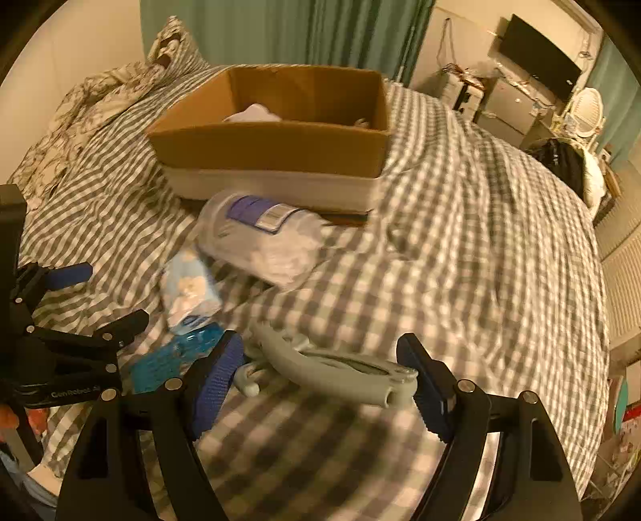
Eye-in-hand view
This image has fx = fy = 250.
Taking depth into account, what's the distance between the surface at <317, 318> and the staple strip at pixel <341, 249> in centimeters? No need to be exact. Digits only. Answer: not in view
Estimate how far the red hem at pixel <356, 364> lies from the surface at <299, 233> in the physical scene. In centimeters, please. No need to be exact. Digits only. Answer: not in this picture
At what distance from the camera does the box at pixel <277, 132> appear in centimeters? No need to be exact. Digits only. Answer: 15
